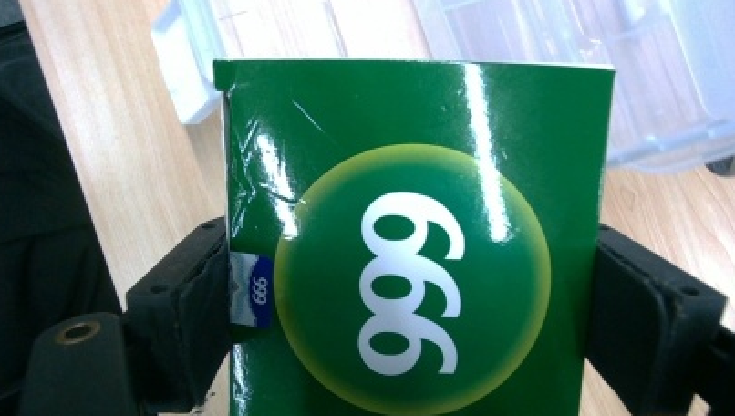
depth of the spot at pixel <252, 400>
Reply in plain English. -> The estimated depth of the spot at pixel <252, 400> from the camera is 0.083m.
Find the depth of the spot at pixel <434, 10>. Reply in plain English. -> The estimated depth of the spot at pixel <434, 10> from the camera is 0.328m.
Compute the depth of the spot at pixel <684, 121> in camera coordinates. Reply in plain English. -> In this image, the depth of the spot at pixel <684, 121> is roughly 0.343m.
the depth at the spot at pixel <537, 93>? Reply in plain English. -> The depth of the spot at pixel <537, 93> is 0.075m.
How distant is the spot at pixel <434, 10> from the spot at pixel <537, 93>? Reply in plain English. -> The Euclidean distance from the spot at pixel <537, 93> to the spot at pixel <434, 10> measures 0.292m.
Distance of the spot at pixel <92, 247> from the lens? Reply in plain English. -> The spot at pixel <92, 247> lies at roughly 0.343m from the camera.
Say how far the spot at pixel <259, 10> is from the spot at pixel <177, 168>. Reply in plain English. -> The estimated distance from the spot at pixel <177, 168> to the spot at pixel <259, 10> is 0.142m.
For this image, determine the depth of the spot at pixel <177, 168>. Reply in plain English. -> The camera is separated from the spot at pixel <177, 168> by 0.305m.
